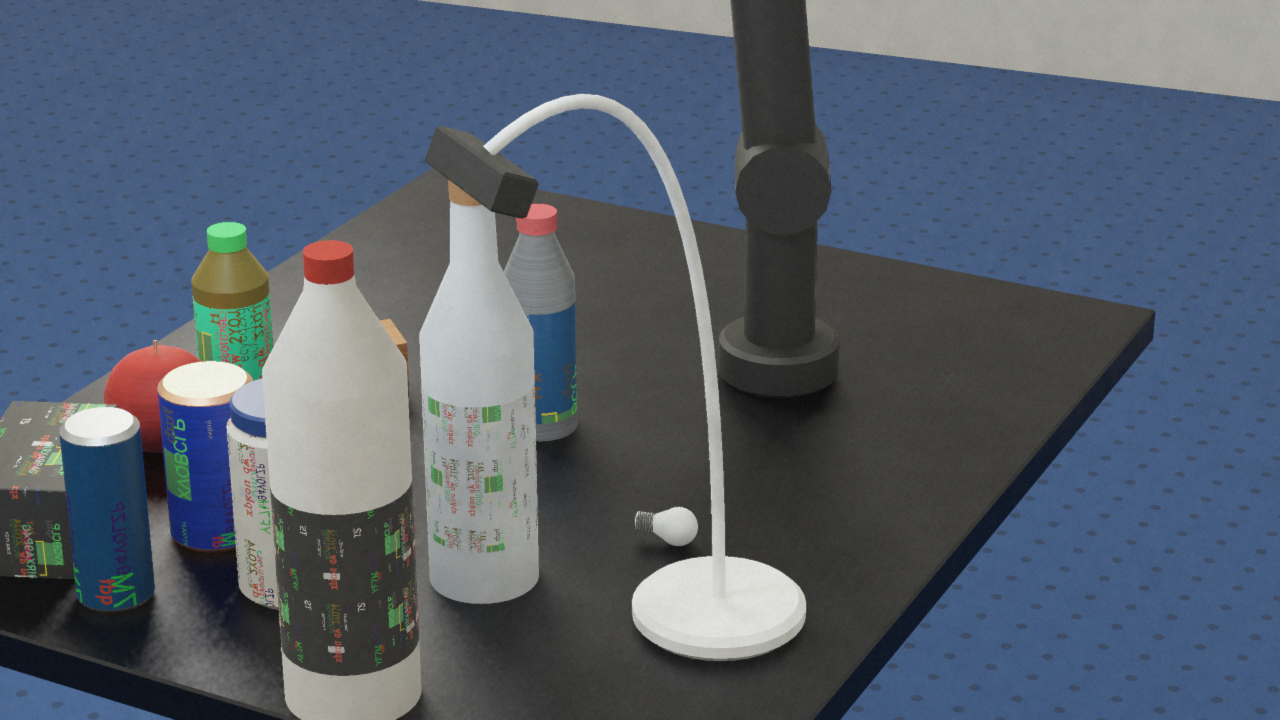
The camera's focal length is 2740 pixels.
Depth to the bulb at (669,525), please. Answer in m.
1.93 metres
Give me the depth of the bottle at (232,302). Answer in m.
2.12 metres
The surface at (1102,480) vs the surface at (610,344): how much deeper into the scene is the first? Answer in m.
1.17 metres
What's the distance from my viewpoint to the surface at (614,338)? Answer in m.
2.26 metres
